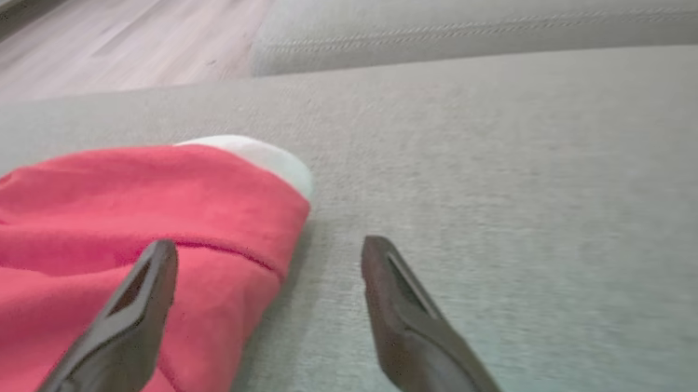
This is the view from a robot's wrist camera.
[request] Camera distance of the garment at [65, 281], in mm? Digits only.
[reply] 116
[request] Camera distance of the spot at [643, 113], in mm? Digits only.
[reply] 240
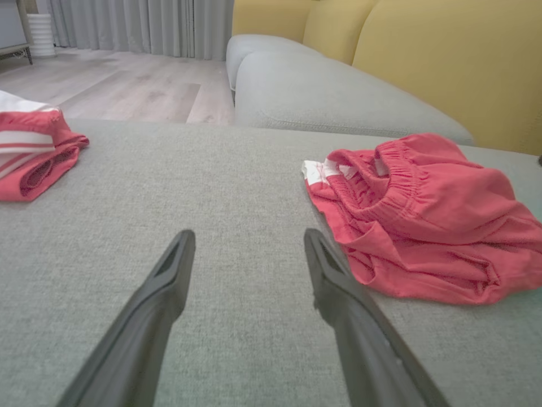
[request] Camera distance of the yellow backrest at [479, 68], in mm? Digits only.
[reply] 767
[request] Camera distance of the garment at [428, 221], in mm? Digits only.
[reply] 180
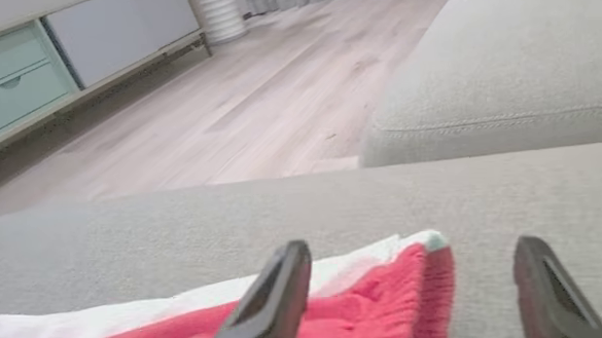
[request] Camera distance of the spot at [320, 115], in mm? Digits only.
[reply] 1683
[request] Camera distance of the spot at [541, 61], in mm? Digits only.
[reply] 500
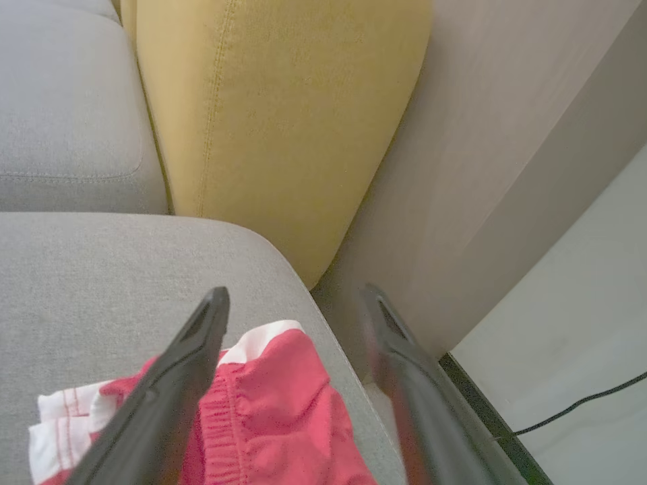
[request] Camera distance of the garment at [275, 411], in mm? Digits only.
[reply] 185
[request] Camera distance of the spot at [17, 40], in mm? Digits only.
[reply] 640
